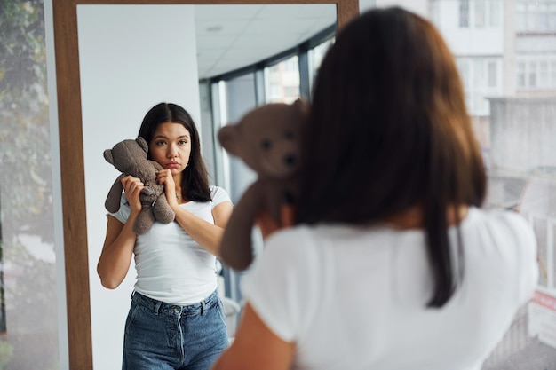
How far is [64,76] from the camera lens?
6.61ft

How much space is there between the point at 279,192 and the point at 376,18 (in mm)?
228

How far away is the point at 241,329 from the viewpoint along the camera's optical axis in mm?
655

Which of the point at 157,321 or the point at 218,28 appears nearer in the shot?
the point at 157,321

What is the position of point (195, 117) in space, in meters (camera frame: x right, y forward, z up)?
(-0.27, 2.01, 0.22)

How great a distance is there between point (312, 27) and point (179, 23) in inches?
18.1

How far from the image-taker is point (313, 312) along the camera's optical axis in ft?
2.04

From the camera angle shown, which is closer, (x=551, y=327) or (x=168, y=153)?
(x=168, y=153)

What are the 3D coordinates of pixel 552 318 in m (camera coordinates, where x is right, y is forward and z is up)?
(1.03, 2.28, -0.50)

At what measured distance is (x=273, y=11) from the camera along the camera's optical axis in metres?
2.14

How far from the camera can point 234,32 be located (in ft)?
6.81

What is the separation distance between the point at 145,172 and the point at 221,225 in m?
0.25

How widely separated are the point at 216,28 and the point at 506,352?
1.62 m

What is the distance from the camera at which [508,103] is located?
2289 mm

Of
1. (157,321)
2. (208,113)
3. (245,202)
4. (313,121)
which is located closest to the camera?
(313,121)

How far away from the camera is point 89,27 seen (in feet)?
6.68

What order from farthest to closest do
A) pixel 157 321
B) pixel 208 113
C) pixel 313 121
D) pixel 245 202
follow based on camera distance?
1. pixel 208 113
2. pixel 157 321
3. pixel 245 202
4. pixel 313 121

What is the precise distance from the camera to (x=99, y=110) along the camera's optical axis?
203 centimetres

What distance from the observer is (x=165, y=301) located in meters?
1.51

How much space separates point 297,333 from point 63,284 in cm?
161

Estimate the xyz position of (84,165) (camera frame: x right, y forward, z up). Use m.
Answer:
(-0.65, 2.03, 0.07)

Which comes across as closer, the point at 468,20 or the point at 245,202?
the point at 245,202

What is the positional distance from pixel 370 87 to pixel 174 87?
151 cm
